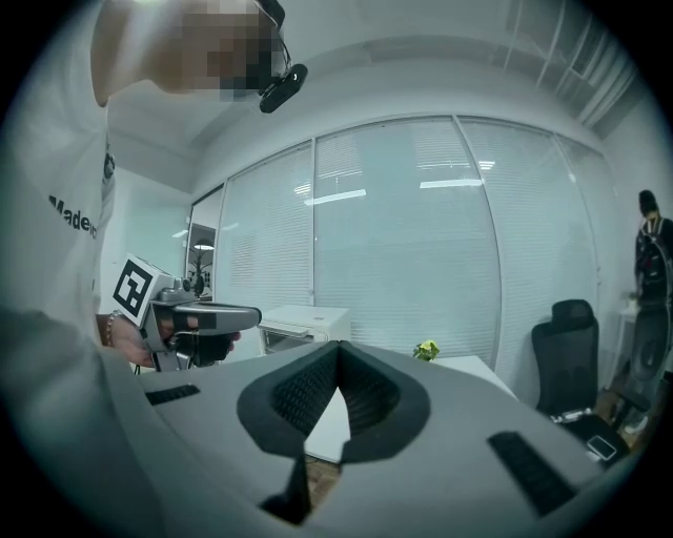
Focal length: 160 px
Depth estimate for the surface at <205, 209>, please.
1584 millimeters

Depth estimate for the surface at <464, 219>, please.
699 millimeters

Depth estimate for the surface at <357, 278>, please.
865 millimeters

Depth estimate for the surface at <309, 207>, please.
1001 millimeters

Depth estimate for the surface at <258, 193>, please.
1185 millimeters

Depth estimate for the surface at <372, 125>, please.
912 millimeters

